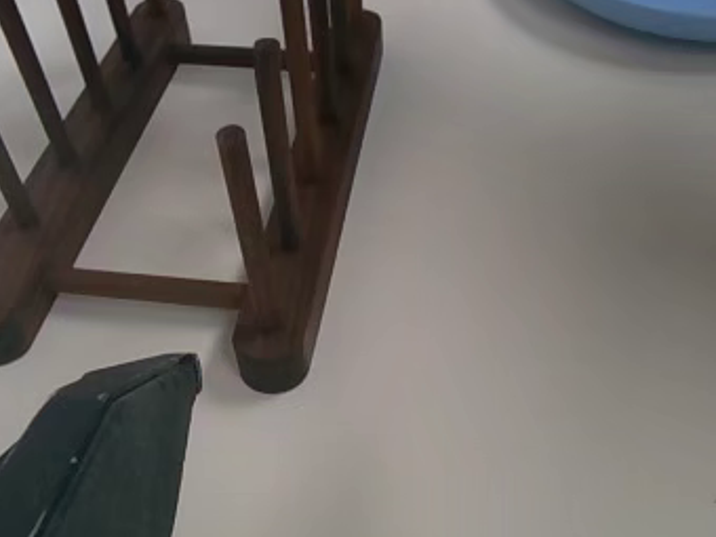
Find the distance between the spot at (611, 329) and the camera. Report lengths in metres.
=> I'd say 0.266 m.
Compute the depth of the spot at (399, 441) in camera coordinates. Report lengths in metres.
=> Close to 0.243 m.
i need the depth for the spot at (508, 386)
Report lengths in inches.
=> It's about 10.0 in away.
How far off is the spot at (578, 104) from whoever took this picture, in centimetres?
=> The camera is 34.7 cm from the spot at (578, 104).
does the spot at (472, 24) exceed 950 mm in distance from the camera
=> no
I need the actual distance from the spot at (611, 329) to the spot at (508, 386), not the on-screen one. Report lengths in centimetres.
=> Just about 4.2 cm.
